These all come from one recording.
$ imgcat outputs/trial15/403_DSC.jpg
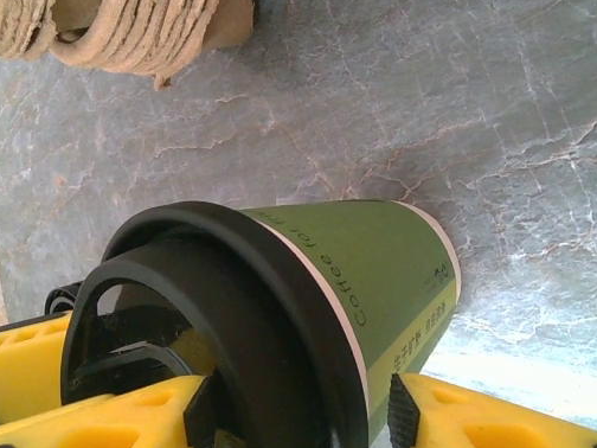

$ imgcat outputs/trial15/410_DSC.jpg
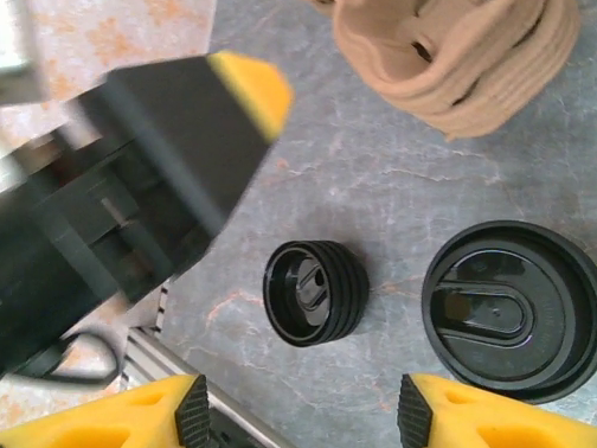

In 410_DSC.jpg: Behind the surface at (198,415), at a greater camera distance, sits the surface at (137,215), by 5.6 cm.
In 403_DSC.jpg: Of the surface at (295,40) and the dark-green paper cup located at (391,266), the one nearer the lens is the dark-green paper cup located at (391,266).
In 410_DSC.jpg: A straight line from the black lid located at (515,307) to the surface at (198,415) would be 17.3 cm long.
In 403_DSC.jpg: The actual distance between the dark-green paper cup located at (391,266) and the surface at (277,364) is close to 5.1 cm.
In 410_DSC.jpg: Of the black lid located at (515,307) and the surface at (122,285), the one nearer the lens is the surface at (122,285).
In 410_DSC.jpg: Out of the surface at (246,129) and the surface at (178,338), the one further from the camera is the surface at (178,338).
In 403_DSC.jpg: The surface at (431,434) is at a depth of 6.6 cm.
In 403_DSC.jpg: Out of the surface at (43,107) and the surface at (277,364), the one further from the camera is the surface at (43,107).
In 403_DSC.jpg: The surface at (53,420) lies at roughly 7.1 cm from the camera.
